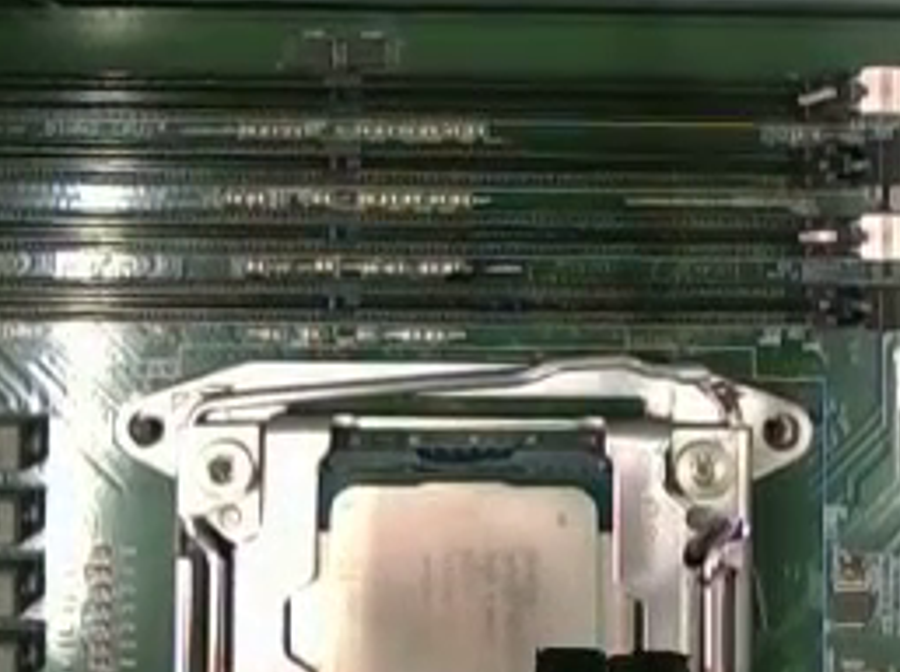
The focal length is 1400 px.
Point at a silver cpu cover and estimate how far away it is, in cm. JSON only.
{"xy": [400, 530], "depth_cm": 19.8}
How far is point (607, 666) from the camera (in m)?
0.148
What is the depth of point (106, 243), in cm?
20.4
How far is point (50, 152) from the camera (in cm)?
20.5
